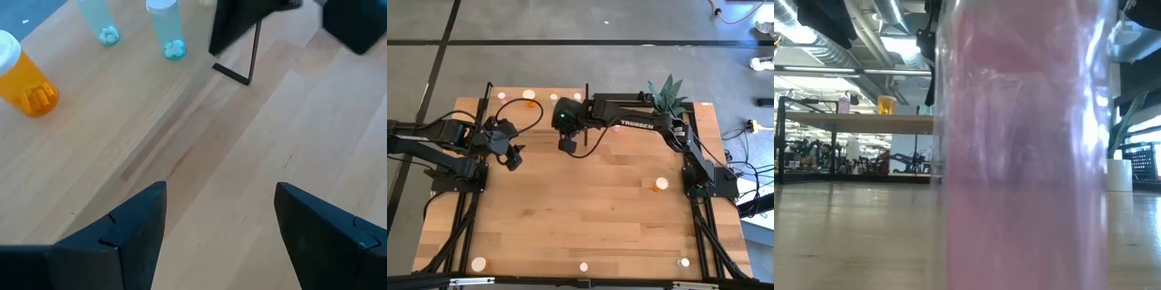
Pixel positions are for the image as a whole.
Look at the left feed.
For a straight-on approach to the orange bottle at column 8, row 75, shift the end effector 16.0 centimeters to the left and 4.0 centimeters up.
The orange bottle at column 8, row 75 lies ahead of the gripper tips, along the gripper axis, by 12.2 centimeters.
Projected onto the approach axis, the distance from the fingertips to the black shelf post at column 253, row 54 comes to 29.4 centimeters.
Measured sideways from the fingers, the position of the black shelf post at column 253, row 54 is 6.8 centimeters to the right.
